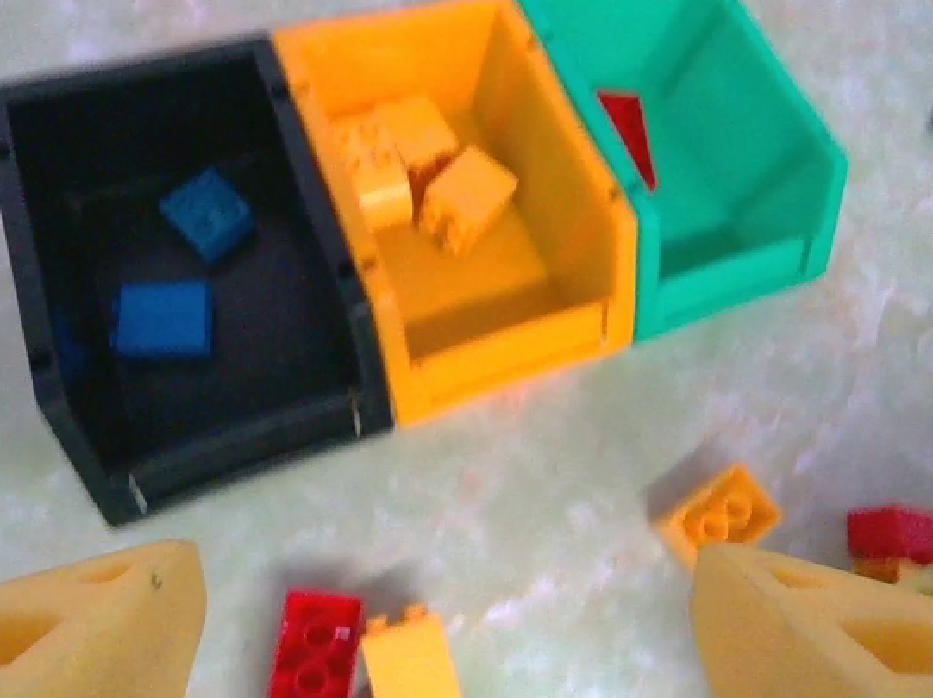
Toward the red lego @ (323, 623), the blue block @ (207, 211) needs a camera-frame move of 6.6cm right, 17.3cm down and 6.0cm back.
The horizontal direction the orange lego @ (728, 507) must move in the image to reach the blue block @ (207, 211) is left.
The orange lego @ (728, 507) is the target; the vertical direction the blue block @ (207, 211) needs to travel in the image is down.
